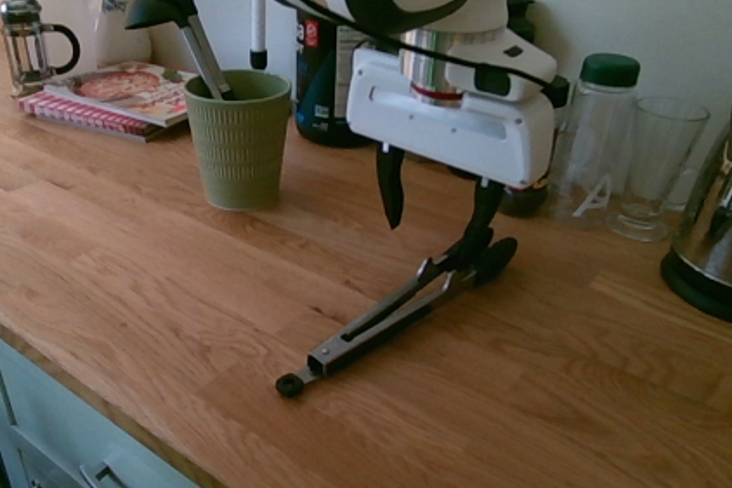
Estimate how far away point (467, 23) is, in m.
0.535
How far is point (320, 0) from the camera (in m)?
0.507
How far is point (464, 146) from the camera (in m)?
0.596
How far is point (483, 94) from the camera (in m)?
0.554
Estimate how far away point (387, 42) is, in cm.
62.5
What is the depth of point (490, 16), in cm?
53.7
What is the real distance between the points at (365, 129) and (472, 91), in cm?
13.2
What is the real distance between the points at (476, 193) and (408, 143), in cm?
7.8
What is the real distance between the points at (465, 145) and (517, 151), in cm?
4.9
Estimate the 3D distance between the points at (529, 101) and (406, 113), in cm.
11.8
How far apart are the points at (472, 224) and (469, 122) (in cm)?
9.9
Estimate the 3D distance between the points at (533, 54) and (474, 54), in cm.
5.4
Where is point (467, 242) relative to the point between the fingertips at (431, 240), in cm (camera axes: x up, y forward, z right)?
-0.2, -4.5, 2.5
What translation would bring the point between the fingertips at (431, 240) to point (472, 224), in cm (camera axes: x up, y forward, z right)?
1.4, -5.7, 2.7
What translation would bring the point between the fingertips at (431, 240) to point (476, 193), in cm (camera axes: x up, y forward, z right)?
4.1, -7.4, 2.6
